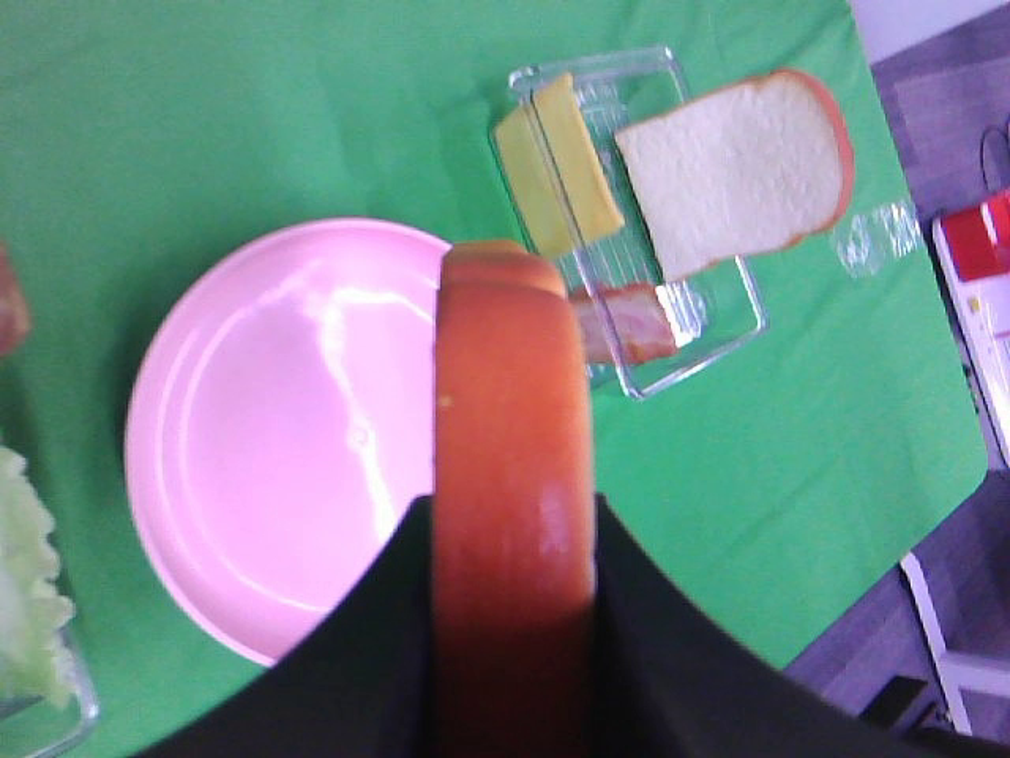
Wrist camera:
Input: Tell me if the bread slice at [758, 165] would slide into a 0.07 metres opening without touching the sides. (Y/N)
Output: N
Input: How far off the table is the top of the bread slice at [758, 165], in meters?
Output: Roughly 0.129 metres
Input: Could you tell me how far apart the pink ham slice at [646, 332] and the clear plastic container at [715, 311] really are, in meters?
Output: Roughly 0.163 metres
